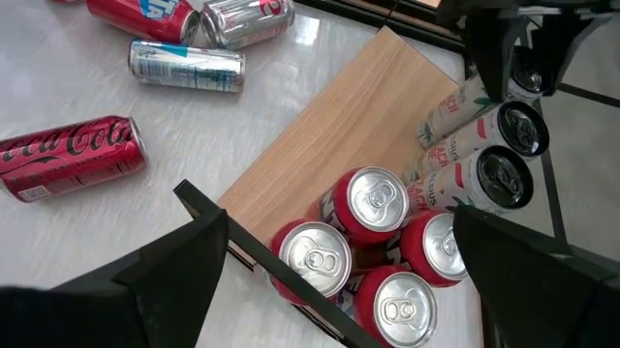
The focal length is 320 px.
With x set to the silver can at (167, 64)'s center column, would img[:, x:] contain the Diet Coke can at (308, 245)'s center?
yes
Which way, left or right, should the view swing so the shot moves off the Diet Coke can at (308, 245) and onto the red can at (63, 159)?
left
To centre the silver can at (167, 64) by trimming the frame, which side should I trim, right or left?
right
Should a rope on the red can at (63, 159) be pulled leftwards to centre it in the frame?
no
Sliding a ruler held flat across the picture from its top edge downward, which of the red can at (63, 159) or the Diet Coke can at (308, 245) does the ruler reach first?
the red can
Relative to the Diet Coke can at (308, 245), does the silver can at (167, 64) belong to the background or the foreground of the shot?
the background
